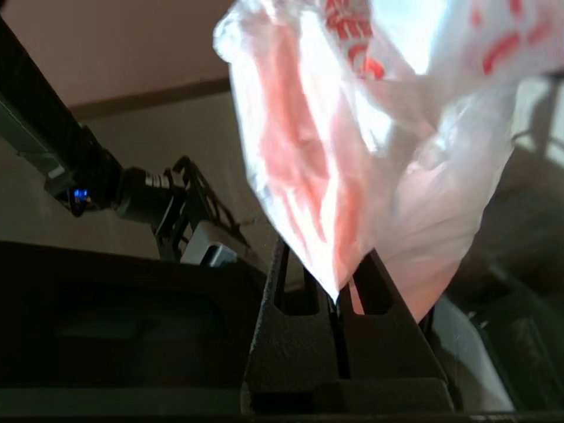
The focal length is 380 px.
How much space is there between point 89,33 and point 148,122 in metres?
0.19

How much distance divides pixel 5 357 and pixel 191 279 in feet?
0.58

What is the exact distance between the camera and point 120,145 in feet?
2.48

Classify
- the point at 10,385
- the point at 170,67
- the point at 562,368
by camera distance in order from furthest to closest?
the point at 170,67 > the point at 562,368 > the point at 10,385

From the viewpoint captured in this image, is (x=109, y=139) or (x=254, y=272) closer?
(x=254, y=272)

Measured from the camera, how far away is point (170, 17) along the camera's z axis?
25.84 inches

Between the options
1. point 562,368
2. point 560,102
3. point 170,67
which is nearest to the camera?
point 562,368

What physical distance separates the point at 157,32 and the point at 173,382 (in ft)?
1.97

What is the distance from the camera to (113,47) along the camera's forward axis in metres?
0.65

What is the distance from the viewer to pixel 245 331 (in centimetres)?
35.9

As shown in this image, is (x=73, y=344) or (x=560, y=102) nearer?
(x=73, y=344)

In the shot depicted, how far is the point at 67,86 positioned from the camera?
0.65 m

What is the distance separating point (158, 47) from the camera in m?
0.67

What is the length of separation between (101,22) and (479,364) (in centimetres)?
71.2

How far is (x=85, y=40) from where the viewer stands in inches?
24.61

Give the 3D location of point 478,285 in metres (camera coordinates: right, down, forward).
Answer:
(0.187, 0.070, 0.353)

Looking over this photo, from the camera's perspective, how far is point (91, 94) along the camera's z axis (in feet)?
2.20

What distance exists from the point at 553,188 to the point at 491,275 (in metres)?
0.21

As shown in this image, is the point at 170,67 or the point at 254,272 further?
the point at 170,67

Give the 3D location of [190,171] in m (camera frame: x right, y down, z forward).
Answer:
(-0.154, -0.067, 0.631)

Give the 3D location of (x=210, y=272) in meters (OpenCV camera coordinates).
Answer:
(-0.079, 0.067, 0.413)

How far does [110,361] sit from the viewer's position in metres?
0.27

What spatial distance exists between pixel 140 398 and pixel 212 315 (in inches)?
4.88
